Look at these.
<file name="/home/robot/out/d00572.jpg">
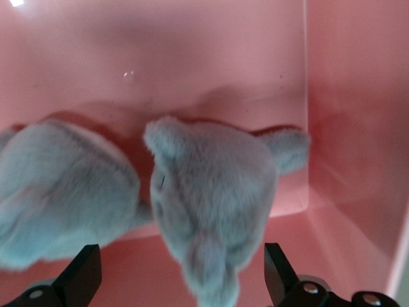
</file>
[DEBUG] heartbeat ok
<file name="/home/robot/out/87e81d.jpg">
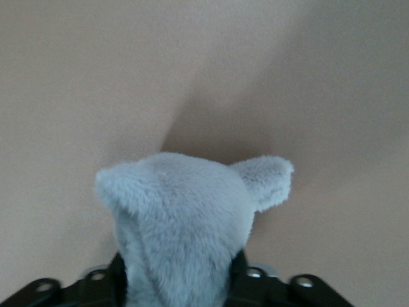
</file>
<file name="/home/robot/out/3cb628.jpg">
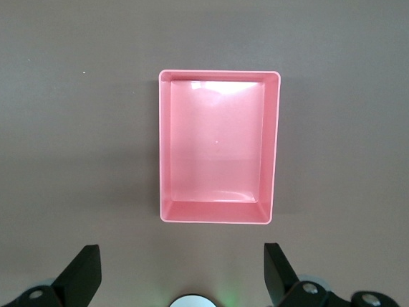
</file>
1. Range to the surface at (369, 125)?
About 0.655 meters
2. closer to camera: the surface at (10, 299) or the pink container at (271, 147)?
The pink container at (271, 147)
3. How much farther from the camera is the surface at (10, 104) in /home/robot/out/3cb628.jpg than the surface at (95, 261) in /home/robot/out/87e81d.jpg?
0.452 meters
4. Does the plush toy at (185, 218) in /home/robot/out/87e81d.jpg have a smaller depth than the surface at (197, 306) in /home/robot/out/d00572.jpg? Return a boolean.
True
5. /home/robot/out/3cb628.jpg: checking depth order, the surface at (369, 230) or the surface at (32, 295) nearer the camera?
The surface at (32, 295)
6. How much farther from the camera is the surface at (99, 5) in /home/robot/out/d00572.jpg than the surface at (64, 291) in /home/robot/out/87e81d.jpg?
0.036 meters
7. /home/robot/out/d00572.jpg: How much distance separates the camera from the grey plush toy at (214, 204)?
About 0.146 meters
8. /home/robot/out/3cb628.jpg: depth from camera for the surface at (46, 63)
About 0.638 meters
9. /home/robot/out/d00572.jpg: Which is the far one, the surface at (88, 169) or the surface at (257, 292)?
The surface at (257, 292)
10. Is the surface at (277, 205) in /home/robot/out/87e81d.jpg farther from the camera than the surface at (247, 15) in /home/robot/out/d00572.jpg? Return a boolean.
True
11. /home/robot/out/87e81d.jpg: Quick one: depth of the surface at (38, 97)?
About 0.176 meters
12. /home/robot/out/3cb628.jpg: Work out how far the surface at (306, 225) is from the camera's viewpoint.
About 0.708 meters
